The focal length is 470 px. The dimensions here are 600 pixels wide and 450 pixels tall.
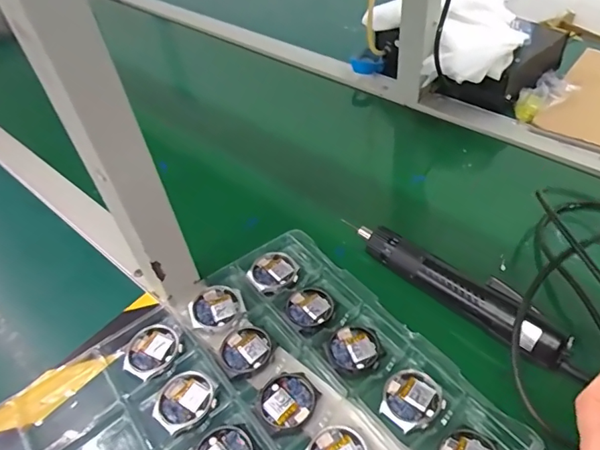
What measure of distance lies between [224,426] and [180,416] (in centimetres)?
4.0

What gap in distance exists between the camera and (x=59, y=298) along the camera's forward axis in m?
1.719

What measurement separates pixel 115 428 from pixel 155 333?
0.083 meters

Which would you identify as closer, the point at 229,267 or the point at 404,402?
the point at 404,402

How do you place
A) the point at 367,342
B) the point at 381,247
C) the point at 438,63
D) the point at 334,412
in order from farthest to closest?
the point at 438,63 > the point at 381,247 > the point at 367,342 > the point at 334,412

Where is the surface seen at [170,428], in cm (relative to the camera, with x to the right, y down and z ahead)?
(-10.1, 16.0, 37.9)

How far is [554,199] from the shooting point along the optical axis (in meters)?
0.485

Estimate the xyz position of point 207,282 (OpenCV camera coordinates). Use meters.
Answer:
(-0.090, 0.056, 0.470)

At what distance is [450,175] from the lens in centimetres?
71.5

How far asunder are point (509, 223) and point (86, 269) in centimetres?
149.6

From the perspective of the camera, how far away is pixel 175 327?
446 mm

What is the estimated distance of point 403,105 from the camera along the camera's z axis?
0.697 metres

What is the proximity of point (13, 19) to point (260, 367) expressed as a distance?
30.3cm

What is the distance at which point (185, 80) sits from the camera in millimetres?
632

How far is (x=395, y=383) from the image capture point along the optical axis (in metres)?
0.389

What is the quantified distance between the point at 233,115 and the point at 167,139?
0.119 m

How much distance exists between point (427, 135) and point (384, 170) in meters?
0.142

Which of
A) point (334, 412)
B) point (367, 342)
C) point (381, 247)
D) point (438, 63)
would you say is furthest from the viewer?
point (438, 63)

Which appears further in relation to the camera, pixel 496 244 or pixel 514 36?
pixel 496 244

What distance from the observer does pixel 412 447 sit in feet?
1.146

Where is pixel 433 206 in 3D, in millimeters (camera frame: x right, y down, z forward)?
(213, -29, 745)

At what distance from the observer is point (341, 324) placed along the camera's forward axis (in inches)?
16.99

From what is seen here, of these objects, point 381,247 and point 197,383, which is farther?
point 381,247
